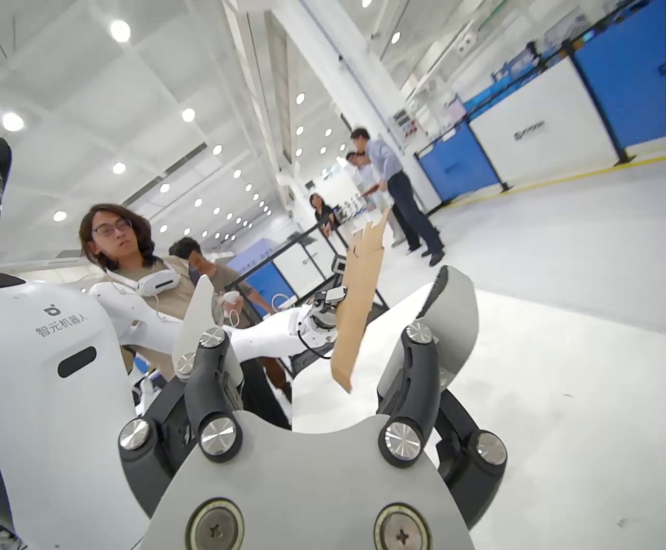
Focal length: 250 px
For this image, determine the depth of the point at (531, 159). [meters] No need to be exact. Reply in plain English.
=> It's 2.7 m away.
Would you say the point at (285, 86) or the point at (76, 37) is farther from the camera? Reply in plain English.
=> The point at (285, 86).
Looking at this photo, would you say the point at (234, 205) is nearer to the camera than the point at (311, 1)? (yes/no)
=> No.
